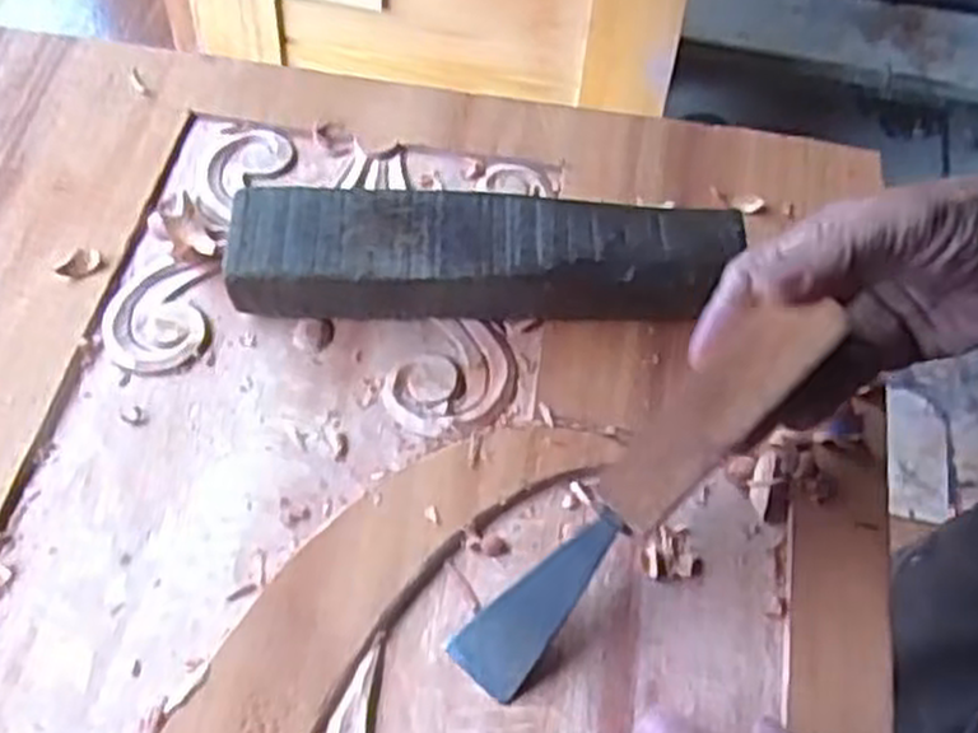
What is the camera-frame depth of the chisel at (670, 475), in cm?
42.5
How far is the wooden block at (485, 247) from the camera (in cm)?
51.5
